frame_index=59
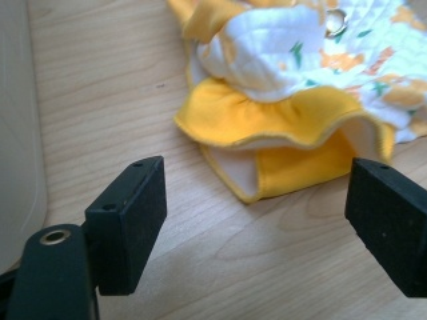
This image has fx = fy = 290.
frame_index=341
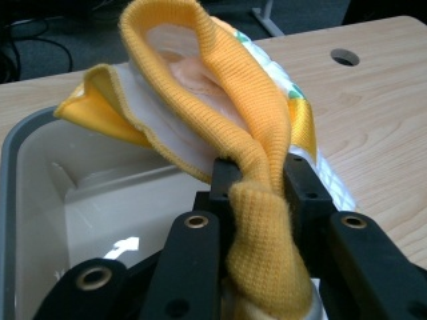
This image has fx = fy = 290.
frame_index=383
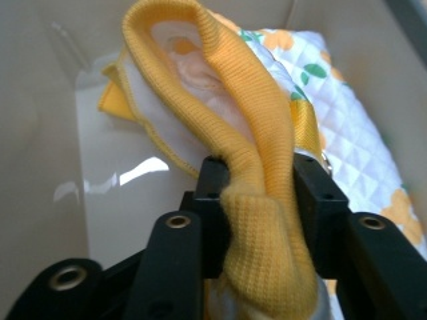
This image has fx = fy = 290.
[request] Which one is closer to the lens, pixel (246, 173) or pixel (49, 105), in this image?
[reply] pixel (246, 173)
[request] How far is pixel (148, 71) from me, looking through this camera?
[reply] ~10.5cm
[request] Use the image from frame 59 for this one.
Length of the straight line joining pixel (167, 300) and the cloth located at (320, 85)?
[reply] ~10.4cm
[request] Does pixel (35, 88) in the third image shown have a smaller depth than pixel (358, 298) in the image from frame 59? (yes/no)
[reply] no
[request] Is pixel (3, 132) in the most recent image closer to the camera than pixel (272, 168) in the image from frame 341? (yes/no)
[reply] no
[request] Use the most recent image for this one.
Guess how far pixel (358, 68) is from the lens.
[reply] ~16.9cm
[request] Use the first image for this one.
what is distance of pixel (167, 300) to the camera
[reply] ~11.2cm
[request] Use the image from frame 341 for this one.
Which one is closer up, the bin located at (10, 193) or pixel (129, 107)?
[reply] pixel (129, 107)
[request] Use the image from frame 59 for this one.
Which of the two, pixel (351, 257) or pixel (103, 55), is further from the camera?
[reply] pixel (103, 55)
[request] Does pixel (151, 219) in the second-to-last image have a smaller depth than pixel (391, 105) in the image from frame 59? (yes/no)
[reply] no
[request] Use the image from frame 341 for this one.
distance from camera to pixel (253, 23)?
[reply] ~176.4cm
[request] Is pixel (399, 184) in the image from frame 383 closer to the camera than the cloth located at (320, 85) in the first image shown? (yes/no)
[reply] no
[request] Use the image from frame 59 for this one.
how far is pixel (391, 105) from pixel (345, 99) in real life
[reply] ~5.5cm
